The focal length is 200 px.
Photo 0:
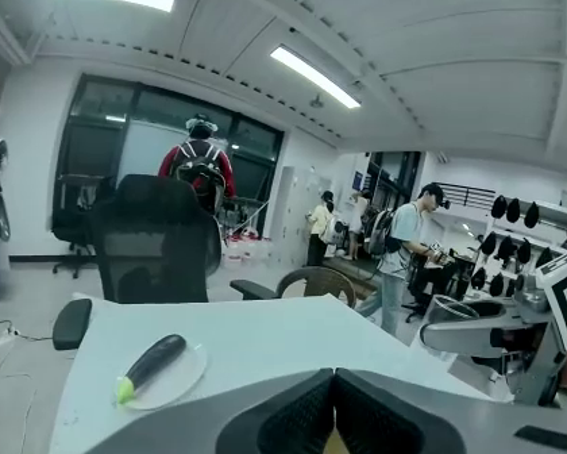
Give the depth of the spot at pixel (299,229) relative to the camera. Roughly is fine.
Depth: 3.6 m.
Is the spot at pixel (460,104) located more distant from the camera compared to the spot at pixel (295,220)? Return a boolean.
false
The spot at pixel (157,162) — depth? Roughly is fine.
I'd say 3.0 m.
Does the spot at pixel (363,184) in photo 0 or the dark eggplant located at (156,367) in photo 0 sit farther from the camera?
The spot at pixel (363,184) in photo 0 is farther.
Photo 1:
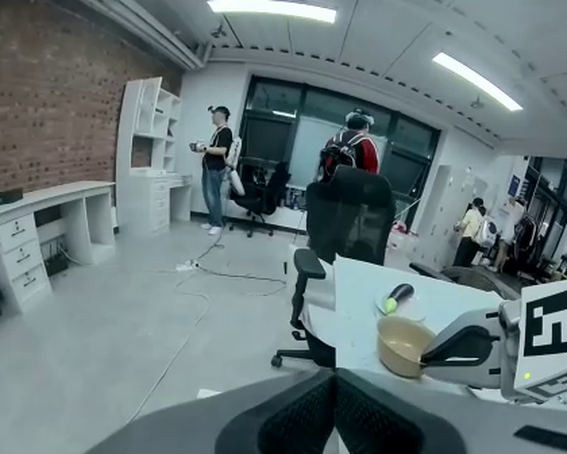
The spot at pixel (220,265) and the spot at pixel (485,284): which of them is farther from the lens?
I think the spot at pixel (220,265).
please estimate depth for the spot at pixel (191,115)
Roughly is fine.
Around 3.4 m.
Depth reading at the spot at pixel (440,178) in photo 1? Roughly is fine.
It's 2.8 m away.
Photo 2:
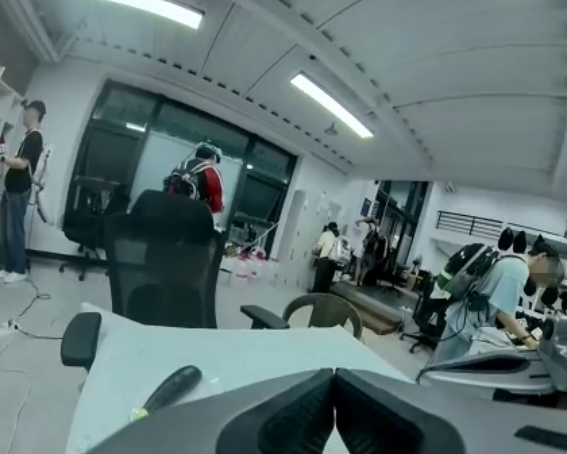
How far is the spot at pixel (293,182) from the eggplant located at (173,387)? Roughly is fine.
Close to 3.8 m.
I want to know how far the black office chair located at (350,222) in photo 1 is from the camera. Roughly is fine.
Roughly 1.0 m from the viewpoint.
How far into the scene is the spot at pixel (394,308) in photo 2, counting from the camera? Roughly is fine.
2.8 m, roughly.
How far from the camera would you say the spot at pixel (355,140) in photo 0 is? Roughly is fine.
Estimated at 3.8 m.
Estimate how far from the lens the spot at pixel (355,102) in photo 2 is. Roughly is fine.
Estimated at 2.4 m.
